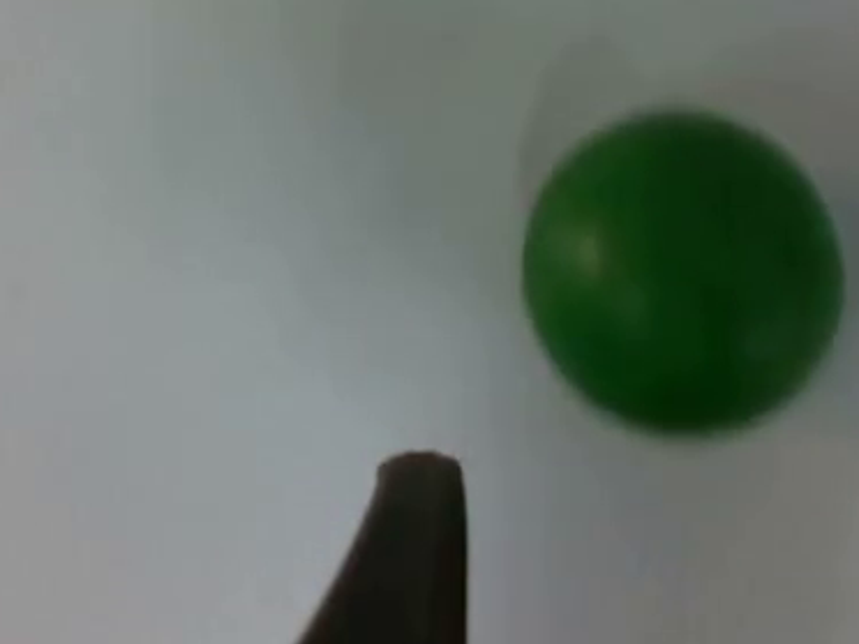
<question>I need the width of the green ball. Give it in centimetres.</question>
<answer>about 4.4 centimeters</answer>
<question>what is distance of the green ball to the camera
Give it in centimetres.</question>
<answer>about 18.5 centimeters</answer>
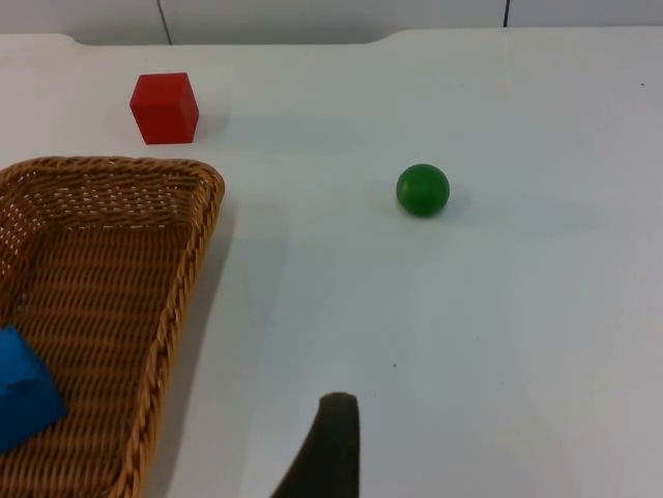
<question>I need the width of the red cube at (x=162, y=104). Give it in centimetres.</question>
<answer>about 6.6 centimeters</answer>
<question>what is distance of the blue cube at (x=31, y=402) to the camera
Give it in centimetres.</question>
<answer>about 39.3 centimeters</answer>
